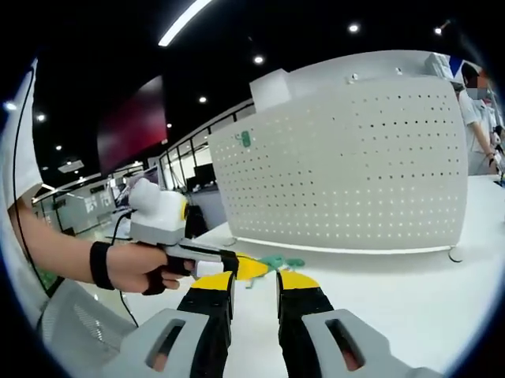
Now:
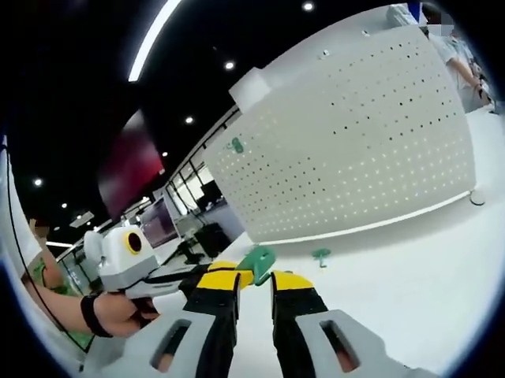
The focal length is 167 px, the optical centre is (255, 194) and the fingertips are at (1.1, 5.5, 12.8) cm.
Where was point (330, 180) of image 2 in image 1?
[323, 198]
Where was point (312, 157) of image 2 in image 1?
[313, 172]
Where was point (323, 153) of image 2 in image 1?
[325, 171]
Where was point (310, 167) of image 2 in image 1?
[308, 180]
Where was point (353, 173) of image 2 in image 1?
[346, 198]
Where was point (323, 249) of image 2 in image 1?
[298, 259]
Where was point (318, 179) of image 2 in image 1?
[312, 194]
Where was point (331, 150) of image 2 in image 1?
[333, 170]
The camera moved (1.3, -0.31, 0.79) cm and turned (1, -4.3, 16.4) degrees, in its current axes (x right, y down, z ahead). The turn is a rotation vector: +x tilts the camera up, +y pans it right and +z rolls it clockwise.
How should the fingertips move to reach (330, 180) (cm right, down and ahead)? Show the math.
In image 1: (323, 198)
Lens distortion: small
With the camera's turn undone = (323, 198) rotated by (-1, 4.3, -16.4) degrees = (337, 179)
Disparity in x = 337 - 330 = 7 px, too small to triangulate
Depth ≈ 33.2 cm
Right of the camera ≈ 16.1 cm
Down from the camera ≈ -3.0 cm
Offset = (right, down, depth) - fingertips = (16.1, -3.0, 33.2) - (1.1, 5.5, 12.8) = (15.0, -8.5, 20.4) cm
Between the fingers? no
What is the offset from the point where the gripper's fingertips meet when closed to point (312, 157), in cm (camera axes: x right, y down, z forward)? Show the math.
In image 1: (313, 172)
Lens distortion: small
With the camera's turn undone = (313, 172) rotated by (-1, 4.3, -16.4) degrees = (319, 157)
Disparity in x = 319 - 312 = 7 px, too small to triangulate
Depth ≈ 33.3 cm
Right of the camera ≈ 12.0 cm
Down from the camera ≈ -7.8 cm
Offset = (right, down, depth) - fingertips = (12.0, -7.8, 33.3) - (1.1, 5.5, 12.8) = (10.9, -13.3, 20.5) cm
Between the fingers? no
